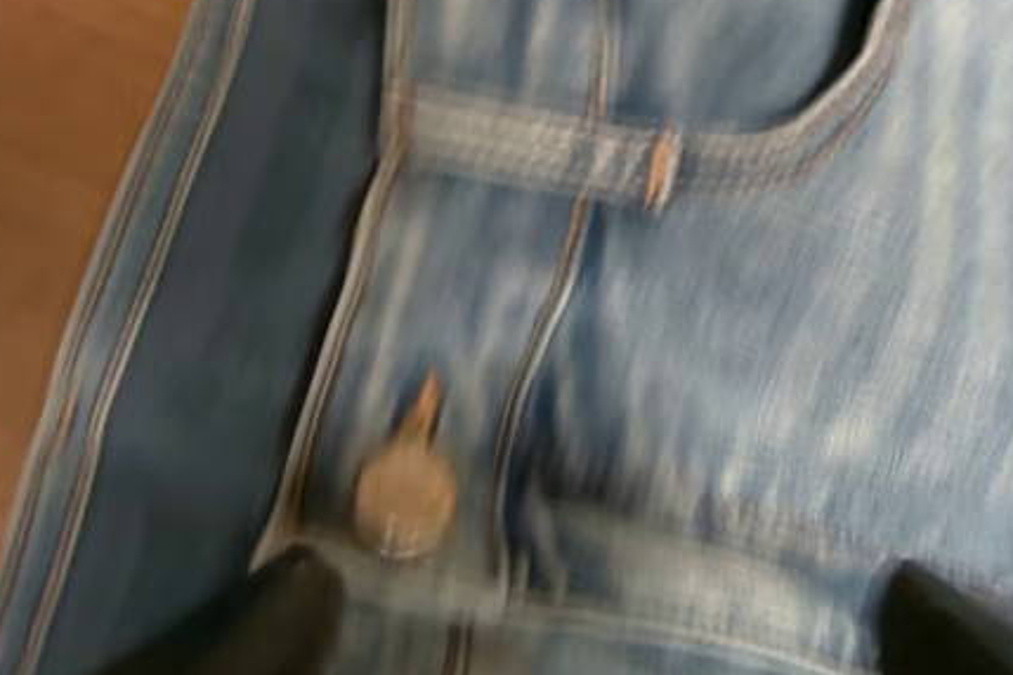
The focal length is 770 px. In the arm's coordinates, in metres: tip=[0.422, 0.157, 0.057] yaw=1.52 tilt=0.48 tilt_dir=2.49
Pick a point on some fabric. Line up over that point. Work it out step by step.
Fabric: pixel (839, 206)
Going straight down, the gripper lands at: (514, 462)
Gap right in the picture ≈ 0.074 m
Gap up in the picture ≈ 0.054 m
Picture right, in the arm's axes = (cos(yaw), sin(yaw)) = (cos(1.52), sin(1.52)) = (0.051, 0.999)
Picture up, in the arm's axes = (-sin(yaw), cos(yaw)) = (-0.999, 0.051)
Move = gap right * picture right + gap up * picture up = 0.074 * (0.051, 0.999) + 0.054 * (-0.999, 0.051) = (-0.050, 0.077) m
Goal = tip + move = (0.422, 0.157) + (-0.050, 0.077) = (0.372, 0.234) m
Distance to move = sqrt((-0.050)^2 + 0.077^2) = 0.092 m
Lined up to begin with (within 0.02 m)? 0.092 >= 0.02, so no
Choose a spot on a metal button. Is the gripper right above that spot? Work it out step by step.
Metal button: pixel (404, 487)
Going straight down, the gripper lands at: (514, 462)
Gap right in the picture ≈ -0.022 m
Gap up in the picture ≈ -0.003 m
Picture right, in the arm's axes = (cos(yaw), sin(yaw)) = (cos(1.52), sin(1.52)) = (0.051, 0.999)
Picture up, in the arm's axes = (-sin(yaw), cos(yaw)) = (-0.999, 0.051)
Move = gap right * picture right + gap up * picture up = -0.022 * (0.051, 0.999) + (-0.003) * (-0.999, 0.051) = (0.002, -0.022) m
Goal = tip + move = (0.422, 0.157) + (0.002, -0.022) = (0.424, 0.135) m
Distance to move = sqrt(0.002^2 + (-0.022)^2) = 0.022 m
Lined up (within 0.02 m)? 0.022 >= 0.02, so no
